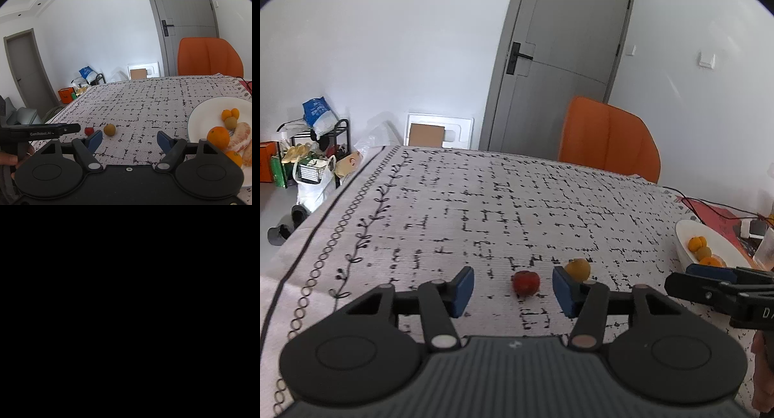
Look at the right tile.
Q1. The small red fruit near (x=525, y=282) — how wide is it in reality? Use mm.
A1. 24 mm

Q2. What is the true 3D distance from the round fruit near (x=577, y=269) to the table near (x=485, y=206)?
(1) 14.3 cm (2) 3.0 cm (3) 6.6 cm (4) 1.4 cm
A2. 1

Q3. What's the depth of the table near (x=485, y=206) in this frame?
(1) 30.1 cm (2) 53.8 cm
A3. 1

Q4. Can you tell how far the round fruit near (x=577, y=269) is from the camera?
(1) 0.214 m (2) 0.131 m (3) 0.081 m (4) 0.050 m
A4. 1

